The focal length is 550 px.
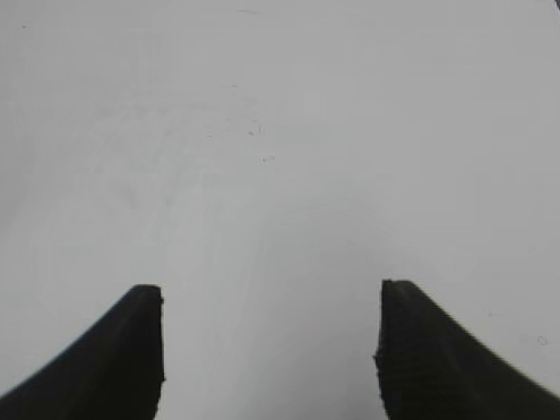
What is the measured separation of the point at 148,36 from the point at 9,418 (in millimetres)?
527

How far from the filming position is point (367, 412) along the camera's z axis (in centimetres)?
34.1

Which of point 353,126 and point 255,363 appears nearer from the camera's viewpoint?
point 255,363

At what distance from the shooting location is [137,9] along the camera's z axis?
0.577 metres

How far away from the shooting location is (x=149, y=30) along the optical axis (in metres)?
0.557

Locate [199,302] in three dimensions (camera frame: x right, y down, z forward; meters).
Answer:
(-0.055, 0.064, 0.381)

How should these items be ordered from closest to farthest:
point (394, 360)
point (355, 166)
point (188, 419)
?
point (394, 360), point (188, 419), point (355, 166)

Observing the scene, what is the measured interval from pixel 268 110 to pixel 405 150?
125 mm

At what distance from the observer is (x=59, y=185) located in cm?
43.9

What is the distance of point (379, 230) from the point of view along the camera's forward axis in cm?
41.9

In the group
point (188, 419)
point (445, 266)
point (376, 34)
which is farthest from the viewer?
point (376, 34)

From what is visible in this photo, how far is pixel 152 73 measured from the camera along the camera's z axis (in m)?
0.520

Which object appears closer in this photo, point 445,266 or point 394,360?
point 394,360

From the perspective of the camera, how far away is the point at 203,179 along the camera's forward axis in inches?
17.54

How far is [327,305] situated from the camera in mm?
382

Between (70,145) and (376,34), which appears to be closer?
(70,145)

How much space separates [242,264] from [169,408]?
0.109 m

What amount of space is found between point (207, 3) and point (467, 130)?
0.980 ft

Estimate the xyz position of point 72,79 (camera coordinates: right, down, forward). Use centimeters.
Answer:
(-19.1, -12.0, 51.2)

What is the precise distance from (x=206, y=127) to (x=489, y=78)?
26.8 cm

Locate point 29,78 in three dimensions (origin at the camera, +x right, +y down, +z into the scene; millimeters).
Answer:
(-229, -120, 511)

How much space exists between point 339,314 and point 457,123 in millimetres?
216

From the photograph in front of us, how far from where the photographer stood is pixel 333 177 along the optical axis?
45.0 centimetres
